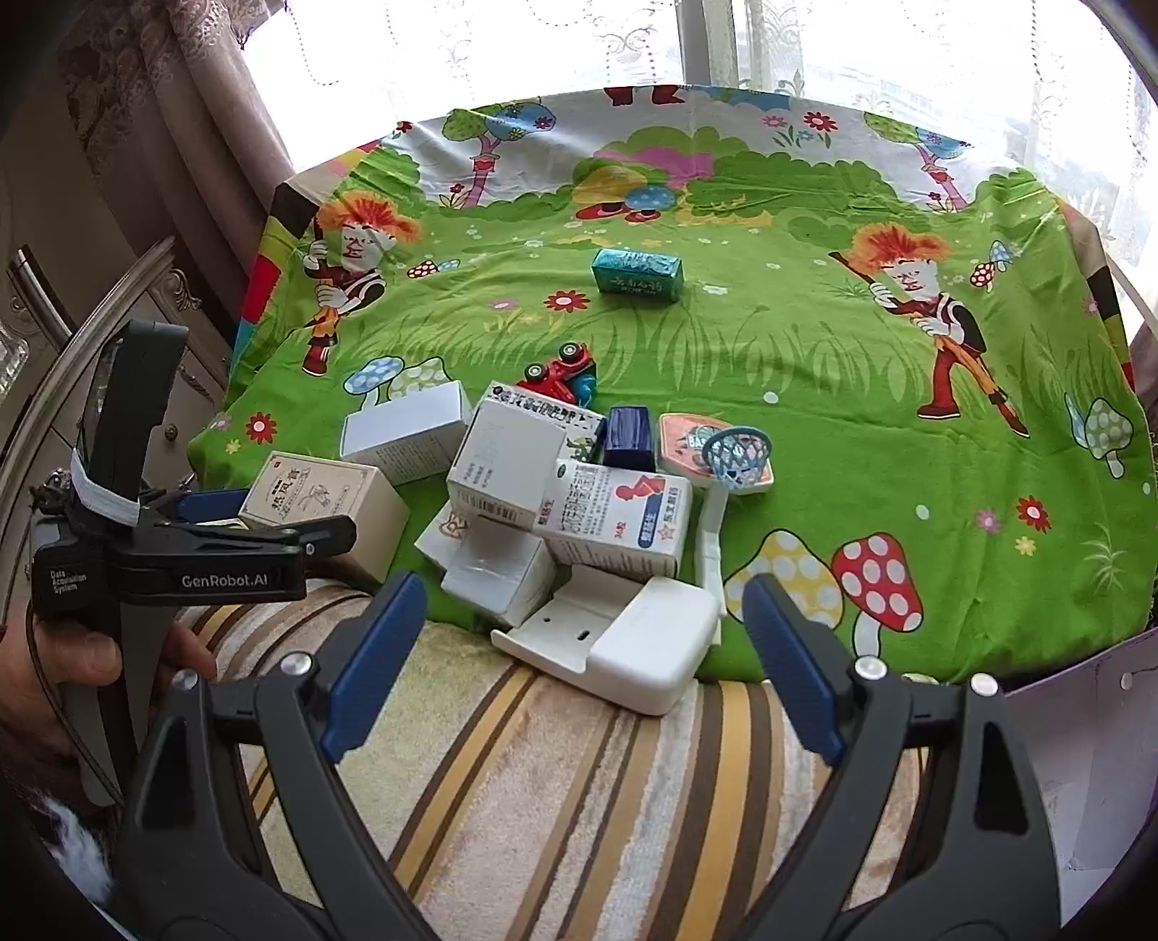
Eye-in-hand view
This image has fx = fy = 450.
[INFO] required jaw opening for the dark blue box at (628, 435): 1 in
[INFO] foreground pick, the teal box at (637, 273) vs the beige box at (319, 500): the beige box
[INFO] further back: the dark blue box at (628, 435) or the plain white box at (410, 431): the plain white box
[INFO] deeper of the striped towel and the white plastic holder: the white plastic holder
